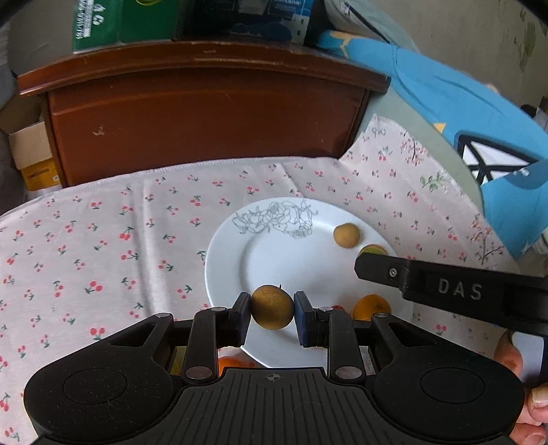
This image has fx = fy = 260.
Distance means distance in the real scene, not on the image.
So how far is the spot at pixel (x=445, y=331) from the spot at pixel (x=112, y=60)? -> About 17.3 in
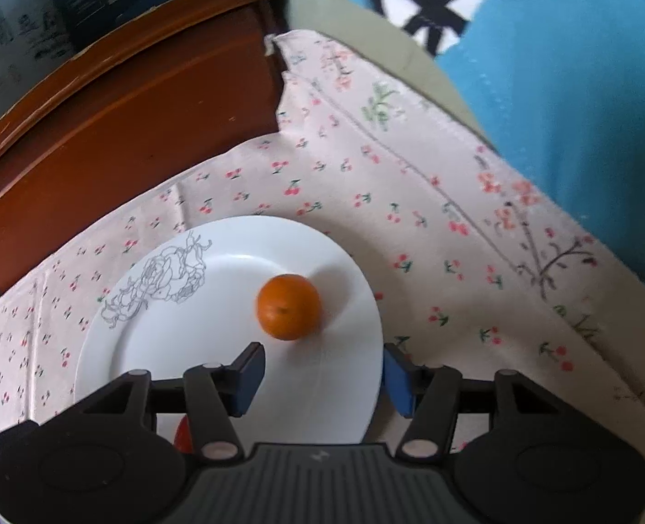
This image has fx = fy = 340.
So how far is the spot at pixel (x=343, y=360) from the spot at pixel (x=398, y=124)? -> About 4.6 in
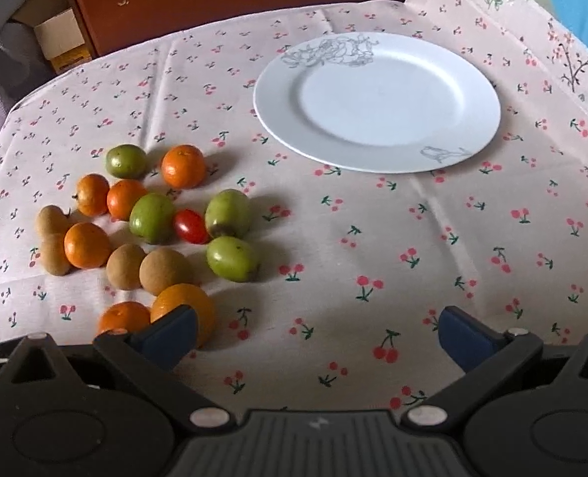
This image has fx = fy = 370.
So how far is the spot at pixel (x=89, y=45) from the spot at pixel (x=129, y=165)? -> About 11.3 in
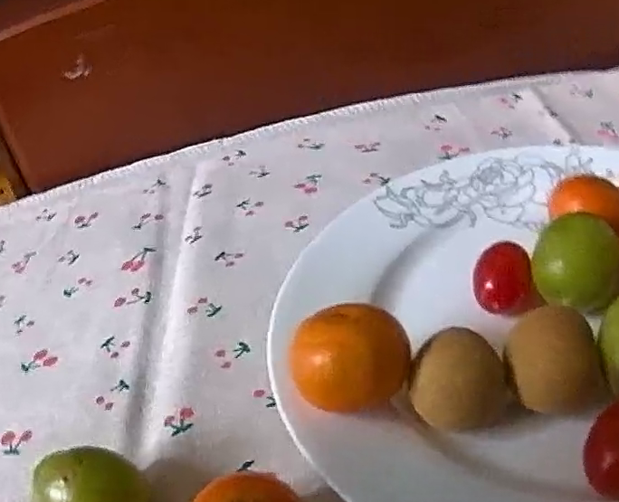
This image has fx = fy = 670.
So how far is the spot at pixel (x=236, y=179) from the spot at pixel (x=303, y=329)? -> About 6.8 in
